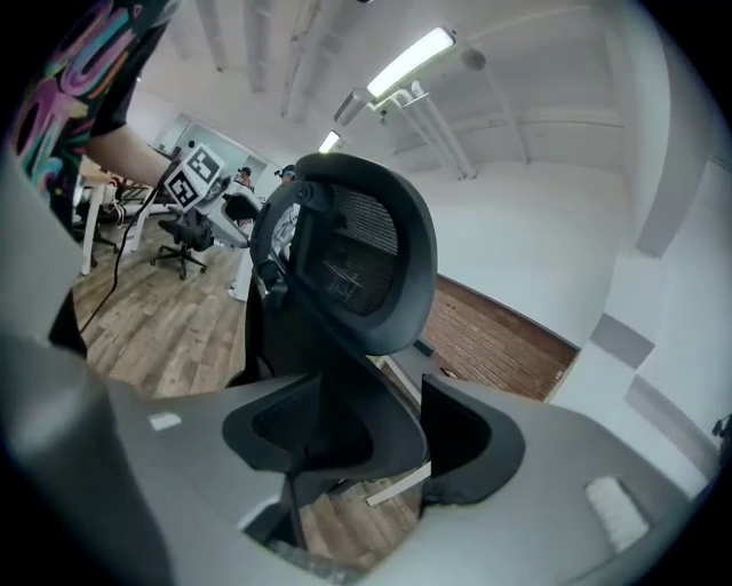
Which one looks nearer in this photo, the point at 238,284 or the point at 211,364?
the point at 211,364

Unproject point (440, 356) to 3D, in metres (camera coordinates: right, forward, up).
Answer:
(0.674, 1.457, -0.606)

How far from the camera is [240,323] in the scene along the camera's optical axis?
142.7 centimetres

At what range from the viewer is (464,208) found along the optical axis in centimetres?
176.9

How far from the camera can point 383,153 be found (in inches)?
111.55

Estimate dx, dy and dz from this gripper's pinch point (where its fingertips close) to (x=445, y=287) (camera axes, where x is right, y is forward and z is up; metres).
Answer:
(0.837, 1.636, 0.076)

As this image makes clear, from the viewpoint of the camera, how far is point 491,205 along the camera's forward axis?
152.0 centimetres

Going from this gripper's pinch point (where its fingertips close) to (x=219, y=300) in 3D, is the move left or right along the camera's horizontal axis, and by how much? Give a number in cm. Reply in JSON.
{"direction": "left", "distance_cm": 151.4}

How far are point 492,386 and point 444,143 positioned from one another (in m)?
2.506

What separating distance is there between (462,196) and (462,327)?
5.240ft

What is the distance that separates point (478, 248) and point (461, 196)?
0.862 meters

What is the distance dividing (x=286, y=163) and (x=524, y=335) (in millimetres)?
5988

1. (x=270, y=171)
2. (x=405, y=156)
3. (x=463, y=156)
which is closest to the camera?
(x=463, y=156)

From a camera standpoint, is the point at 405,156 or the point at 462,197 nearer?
the point at 462,197

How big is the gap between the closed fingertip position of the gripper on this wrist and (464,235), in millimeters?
1981

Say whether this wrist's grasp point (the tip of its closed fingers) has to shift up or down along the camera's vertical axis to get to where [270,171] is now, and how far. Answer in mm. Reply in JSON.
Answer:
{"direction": "up", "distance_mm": 3348}

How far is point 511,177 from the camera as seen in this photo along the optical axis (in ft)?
4.573

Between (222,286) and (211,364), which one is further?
(222,286)

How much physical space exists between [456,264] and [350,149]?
3426 mm

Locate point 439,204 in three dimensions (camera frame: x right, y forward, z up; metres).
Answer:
(0.982, 2.105, 1.156)

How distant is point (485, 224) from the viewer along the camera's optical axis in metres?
1.514

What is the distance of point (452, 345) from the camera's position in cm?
144.9

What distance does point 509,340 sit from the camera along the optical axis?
111.0cm

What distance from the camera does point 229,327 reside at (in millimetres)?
1278

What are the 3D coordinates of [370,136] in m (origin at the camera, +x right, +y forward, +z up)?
(0.056, 2.517, 2.745)

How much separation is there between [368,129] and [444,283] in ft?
9.317

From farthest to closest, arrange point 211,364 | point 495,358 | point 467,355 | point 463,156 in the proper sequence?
point 463,156 > point 467,355 > point 495,358 > point 211,364
